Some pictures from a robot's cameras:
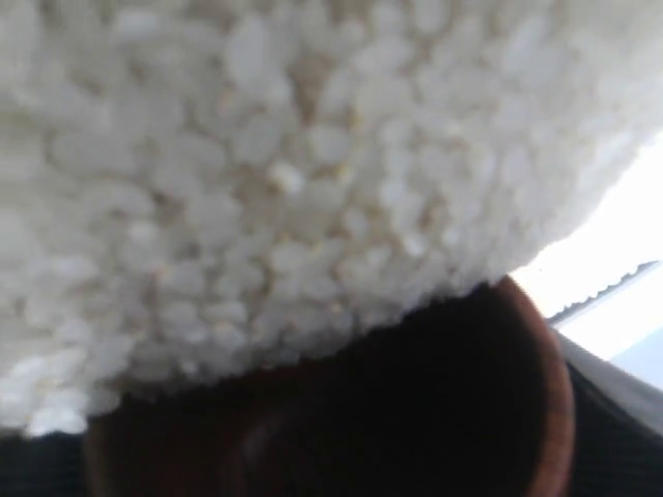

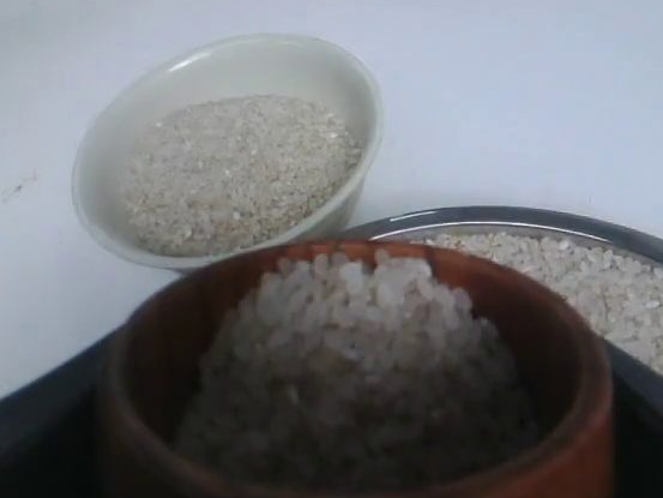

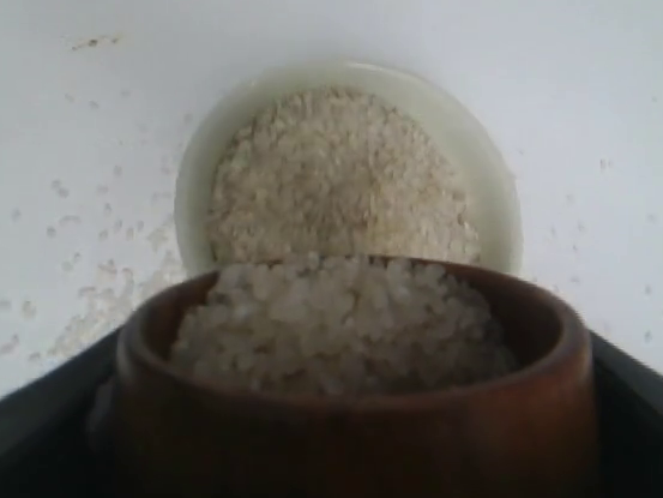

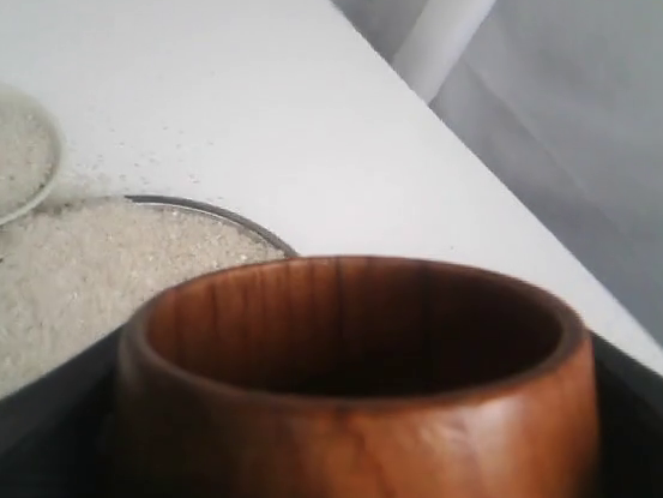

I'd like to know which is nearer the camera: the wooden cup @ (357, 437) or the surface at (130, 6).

the wooden cup @ (357, 437)

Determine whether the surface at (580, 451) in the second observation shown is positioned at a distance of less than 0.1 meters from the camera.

yes

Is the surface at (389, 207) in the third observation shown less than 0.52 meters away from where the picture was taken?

yes

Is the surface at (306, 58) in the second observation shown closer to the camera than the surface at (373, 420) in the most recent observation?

no

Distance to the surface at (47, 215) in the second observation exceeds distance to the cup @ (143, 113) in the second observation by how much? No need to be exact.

0.04 meters

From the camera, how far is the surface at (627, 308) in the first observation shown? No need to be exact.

0.28 meters

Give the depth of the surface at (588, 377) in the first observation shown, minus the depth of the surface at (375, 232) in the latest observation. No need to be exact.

-0.41 meters

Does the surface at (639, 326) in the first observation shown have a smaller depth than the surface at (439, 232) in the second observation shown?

no

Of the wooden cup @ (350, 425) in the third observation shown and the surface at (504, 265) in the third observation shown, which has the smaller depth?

the wooden cup @ (350, 425) in the third observation shown

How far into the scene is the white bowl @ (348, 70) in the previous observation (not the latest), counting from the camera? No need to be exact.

0.23 meters

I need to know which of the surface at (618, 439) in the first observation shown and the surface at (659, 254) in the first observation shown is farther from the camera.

the surface at (659, 254) in the first observation shown

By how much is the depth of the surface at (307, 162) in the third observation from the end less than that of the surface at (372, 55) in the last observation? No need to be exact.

0.40 meters

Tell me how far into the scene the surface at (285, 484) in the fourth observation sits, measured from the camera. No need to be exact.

0.07 meters

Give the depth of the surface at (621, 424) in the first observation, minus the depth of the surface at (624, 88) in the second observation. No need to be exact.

-0.20 meters

